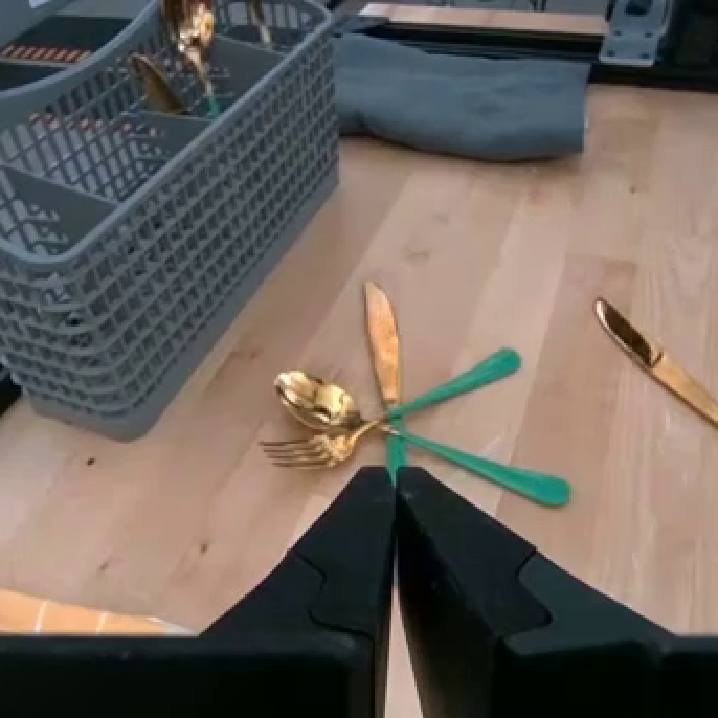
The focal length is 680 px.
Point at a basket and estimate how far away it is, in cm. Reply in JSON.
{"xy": [114, 216], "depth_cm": 33.6}
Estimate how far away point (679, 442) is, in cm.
36.7
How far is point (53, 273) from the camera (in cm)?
32.7
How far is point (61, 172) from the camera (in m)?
0.43
